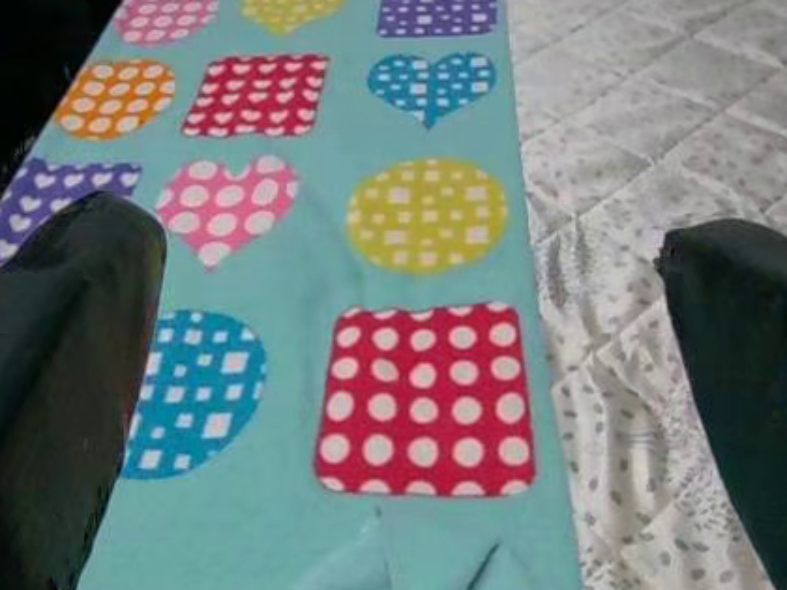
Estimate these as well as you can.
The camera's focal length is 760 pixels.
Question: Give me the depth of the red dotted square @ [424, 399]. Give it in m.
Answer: Approx. 0.509 metres

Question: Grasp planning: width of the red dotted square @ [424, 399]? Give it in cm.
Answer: Approx. 13.4 centimetres

